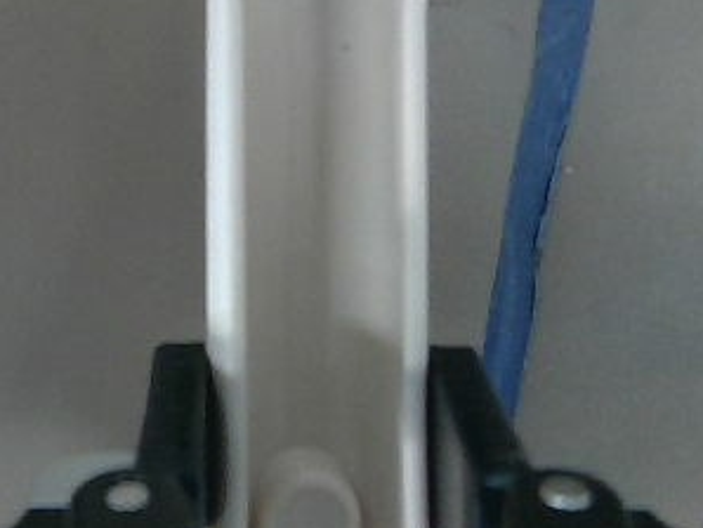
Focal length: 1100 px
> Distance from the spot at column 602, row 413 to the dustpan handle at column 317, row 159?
13.0 centimetres
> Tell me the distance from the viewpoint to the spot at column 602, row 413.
25.4 centimetres
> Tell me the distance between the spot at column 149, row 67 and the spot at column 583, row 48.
9.1 centimetres
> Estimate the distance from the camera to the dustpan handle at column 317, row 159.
14.9 centimetres
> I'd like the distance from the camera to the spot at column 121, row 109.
22.0 centimetres
